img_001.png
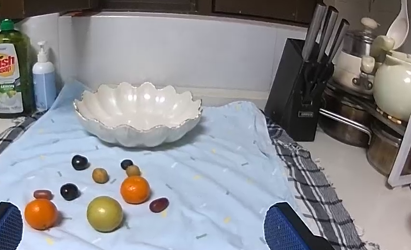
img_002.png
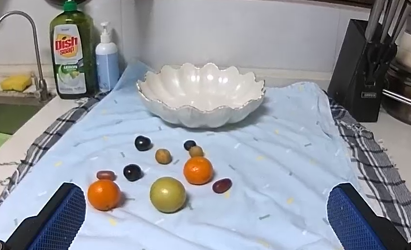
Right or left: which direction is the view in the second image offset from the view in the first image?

Left

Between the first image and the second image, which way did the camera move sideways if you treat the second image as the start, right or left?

Right

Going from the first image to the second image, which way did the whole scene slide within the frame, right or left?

Right

